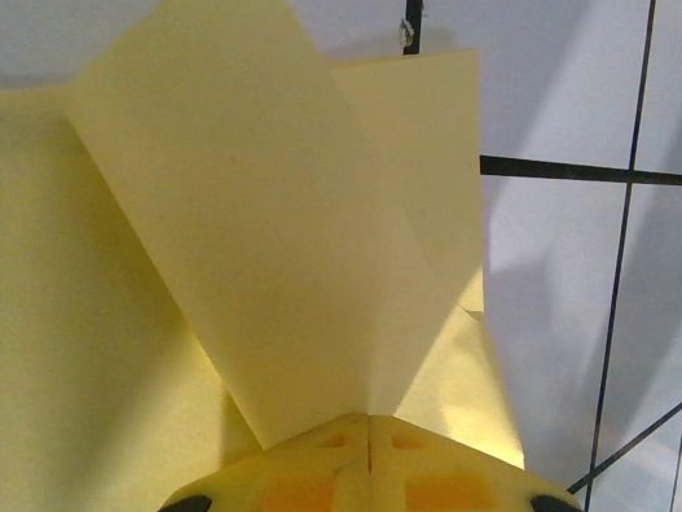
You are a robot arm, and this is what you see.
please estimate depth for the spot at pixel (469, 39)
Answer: The camera is 3.8 in from the spot at pixel (469, 39).
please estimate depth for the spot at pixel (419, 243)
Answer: The camera is 3.8 in from the spot at pixel (419, 243).
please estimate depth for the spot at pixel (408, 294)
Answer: The camera is 3.7 in from the spot at pixel (408, 294).
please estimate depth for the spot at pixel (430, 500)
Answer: The camera is 2.8 in from the spot at pixel (430, 500).
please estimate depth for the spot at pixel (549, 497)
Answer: The camera is 2.5 in from the spot at pixel (549, 497).
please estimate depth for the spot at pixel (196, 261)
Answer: The camera is 2.7 in from the spot at pixel (196, 261).
